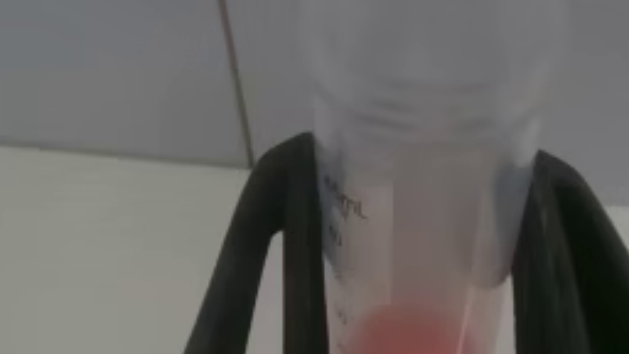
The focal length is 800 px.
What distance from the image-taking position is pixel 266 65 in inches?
15.34

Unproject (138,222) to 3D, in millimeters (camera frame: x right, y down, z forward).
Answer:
(-90, 24, 416)

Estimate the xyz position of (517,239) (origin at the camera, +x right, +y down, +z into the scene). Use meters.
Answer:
(0.030, 0.009, 0.115)

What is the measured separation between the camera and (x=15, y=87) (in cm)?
44.2

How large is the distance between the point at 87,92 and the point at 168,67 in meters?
0.054

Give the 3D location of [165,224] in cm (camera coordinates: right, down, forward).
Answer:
(-7.5, 2.5, 41.2)

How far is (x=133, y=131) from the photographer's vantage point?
0.441 m

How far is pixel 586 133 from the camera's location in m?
0.369

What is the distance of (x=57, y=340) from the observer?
35.9 cm

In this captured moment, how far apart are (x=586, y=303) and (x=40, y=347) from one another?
0.312m

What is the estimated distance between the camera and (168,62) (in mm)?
405

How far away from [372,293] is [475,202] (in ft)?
0.076

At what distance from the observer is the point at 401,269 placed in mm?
118

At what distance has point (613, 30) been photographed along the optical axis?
335 mm

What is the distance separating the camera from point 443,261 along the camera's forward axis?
0.382 ft

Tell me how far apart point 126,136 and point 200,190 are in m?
0.053
